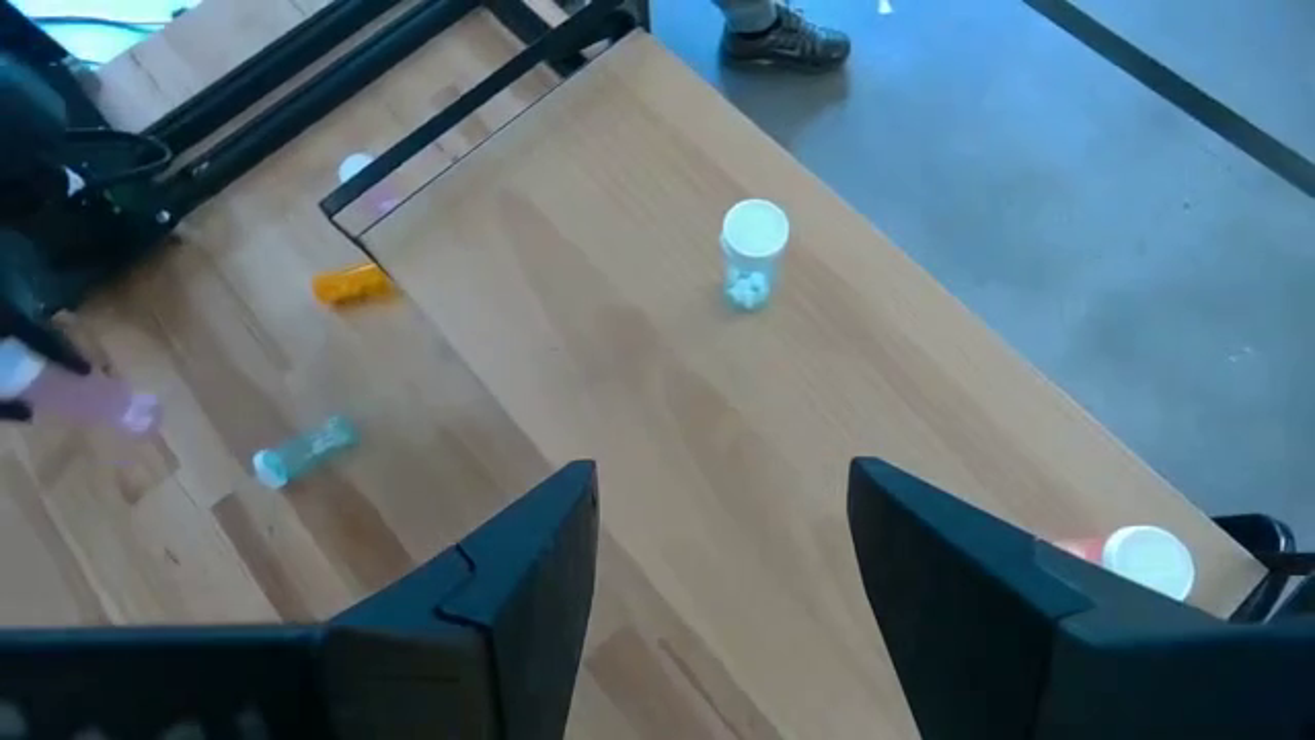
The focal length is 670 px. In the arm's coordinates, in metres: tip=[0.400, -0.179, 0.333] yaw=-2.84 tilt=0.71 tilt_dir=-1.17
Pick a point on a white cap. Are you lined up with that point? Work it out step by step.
White cap: pixel (1147, 556)
Spot straight below the gripper: (733, 562)
Gap right in the picture ≈ 0.140 m
Gap up in the picture ≈ -0.003 m
Picture right, in the arm's axes = (cos(yaw), sin(yaw)) = (cos(-2.84), sin(-2.84)) = (-0.955, -0.297)
Picture up, in the arm's axes = (-sin(yaw), cos(yaw)) = (0.297, -0.955)
Move = gap right × picture right + gap up × picture up = 0.140 × (-0.955, -0.297) + (-0.003) × (0.297, -0.955) = (-0.135, -0.039) m
Target = tip + move = (0.400, -0.179) + (-0.135, -0.039) = (0.265, -0.218) m
Distance to move = √((-0.135)² + (-0.039)²) = 0.141 m
Lined up (within 0.02 m)? 0.141 ≥ 0.02, so no
